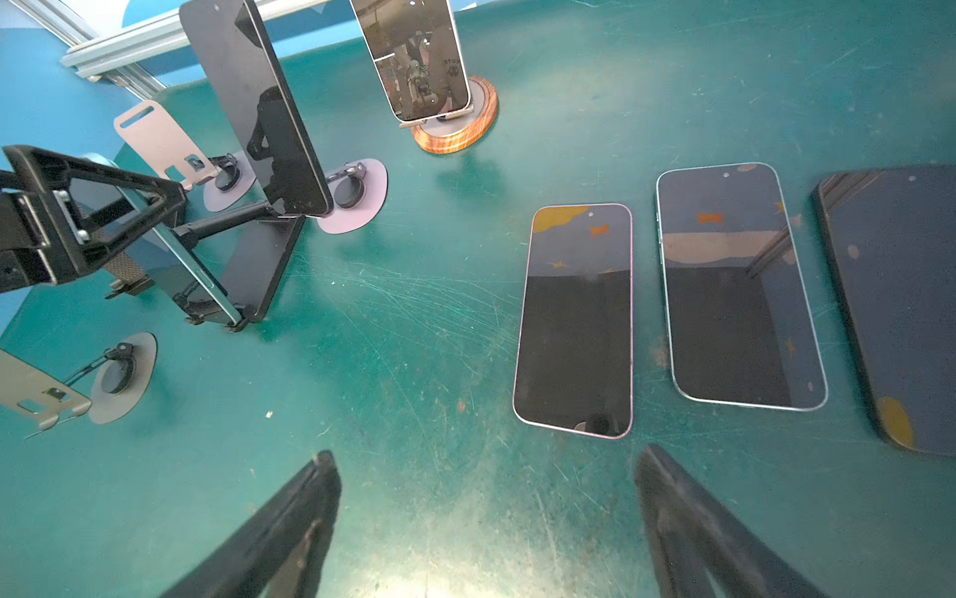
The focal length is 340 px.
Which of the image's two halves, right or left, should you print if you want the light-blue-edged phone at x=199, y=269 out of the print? right
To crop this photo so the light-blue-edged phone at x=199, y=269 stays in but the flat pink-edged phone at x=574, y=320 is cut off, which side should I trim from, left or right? right
